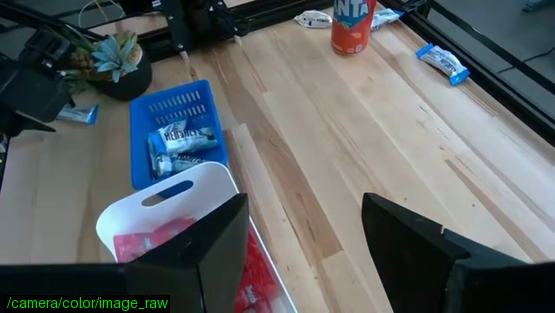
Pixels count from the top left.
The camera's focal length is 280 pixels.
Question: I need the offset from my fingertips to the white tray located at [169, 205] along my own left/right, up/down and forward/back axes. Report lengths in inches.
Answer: Left by 5.5 inches / down by 4.2 inches / forward by 7.2 inches.

